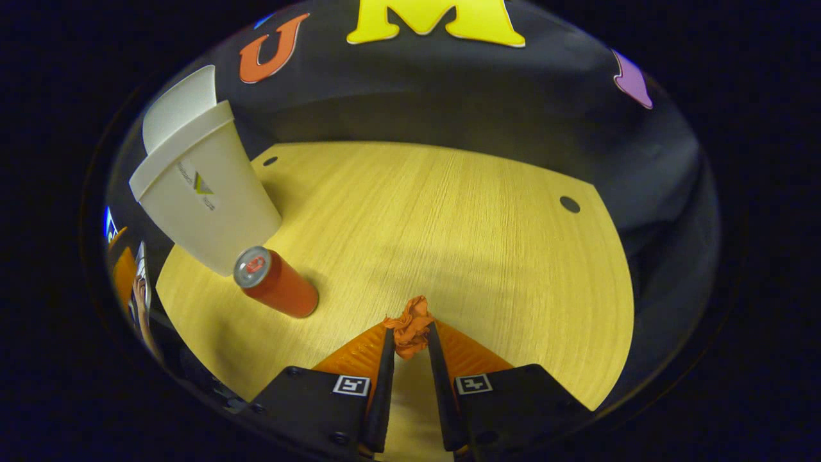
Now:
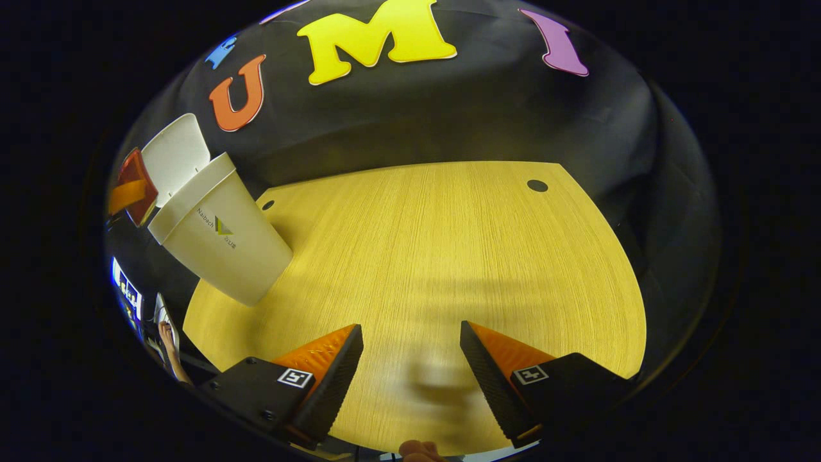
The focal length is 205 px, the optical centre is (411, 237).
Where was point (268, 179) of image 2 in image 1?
[277, 134]
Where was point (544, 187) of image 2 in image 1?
[576, 208]
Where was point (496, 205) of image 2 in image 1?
[524, 215]
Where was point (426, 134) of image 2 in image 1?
[467, 117]
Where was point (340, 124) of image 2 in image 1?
[371, 86]
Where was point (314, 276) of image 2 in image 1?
[299, 257]
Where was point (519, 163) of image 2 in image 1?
[555, 174]
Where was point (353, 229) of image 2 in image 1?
[356, 207]
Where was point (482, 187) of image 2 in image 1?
[512, 190]
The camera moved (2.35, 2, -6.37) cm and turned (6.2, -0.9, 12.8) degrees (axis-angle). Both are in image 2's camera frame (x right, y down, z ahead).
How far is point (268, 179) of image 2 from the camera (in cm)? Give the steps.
Match in image 1: (277, 134)
Lens distortion: too large to triangulate
Depth by eye ≈ 58.9 cm
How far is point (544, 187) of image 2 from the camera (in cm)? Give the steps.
Match in image 1: (576, 208)
Lens distortion: too large to triangulate
Depth by eye ≈ 41.3 cm
